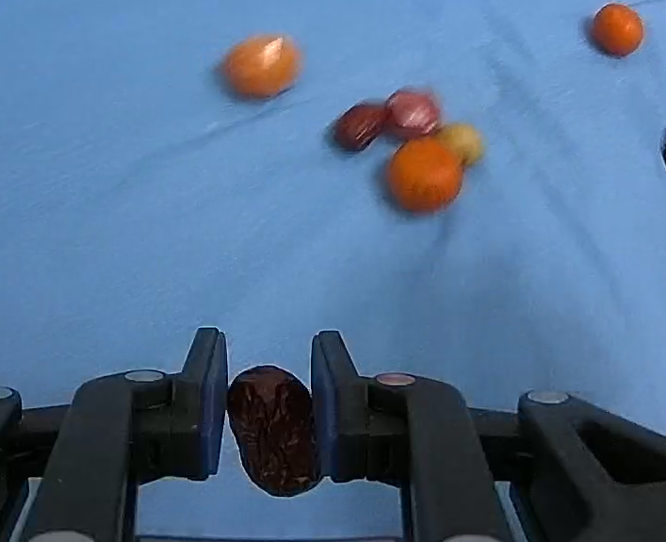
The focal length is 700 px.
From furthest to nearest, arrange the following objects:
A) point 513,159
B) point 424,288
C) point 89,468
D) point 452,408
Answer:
point 513,159
point 424,288
point 452,408
point 89,468

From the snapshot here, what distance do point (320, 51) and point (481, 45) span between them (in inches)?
4.11

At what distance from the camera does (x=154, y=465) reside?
100 millimetres

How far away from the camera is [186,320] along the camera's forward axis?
0.317m

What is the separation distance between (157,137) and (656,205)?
0.932ft

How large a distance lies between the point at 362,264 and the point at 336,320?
0.033 m

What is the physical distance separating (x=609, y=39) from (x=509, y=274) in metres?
0.200

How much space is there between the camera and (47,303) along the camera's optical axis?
12.26 inches

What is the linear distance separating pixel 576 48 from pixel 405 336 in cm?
24.2

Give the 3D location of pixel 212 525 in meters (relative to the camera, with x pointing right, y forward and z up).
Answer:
(-0.047, 0.274, -0.106)

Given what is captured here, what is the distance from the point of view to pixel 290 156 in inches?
14.35

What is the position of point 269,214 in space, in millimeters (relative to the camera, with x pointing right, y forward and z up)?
(-31, 347, 28)

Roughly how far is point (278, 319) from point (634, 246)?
0.647ft

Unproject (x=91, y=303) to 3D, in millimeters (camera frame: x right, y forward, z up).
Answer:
(-112, 315, -17)

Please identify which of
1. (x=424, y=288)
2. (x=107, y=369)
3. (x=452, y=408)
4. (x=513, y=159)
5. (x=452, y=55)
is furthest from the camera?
(x=452, y=55)

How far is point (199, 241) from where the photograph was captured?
1.103 ft

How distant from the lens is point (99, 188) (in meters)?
0.343

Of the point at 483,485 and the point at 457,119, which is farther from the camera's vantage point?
the point at 457,119

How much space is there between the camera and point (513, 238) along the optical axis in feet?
1.169

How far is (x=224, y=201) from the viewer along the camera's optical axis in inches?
13.68

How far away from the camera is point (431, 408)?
10.1cm

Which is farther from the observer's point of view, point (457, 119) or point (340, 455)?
point (457, 119)

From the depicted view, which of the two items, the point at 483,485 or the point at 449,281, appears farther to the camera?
the point at 449,281
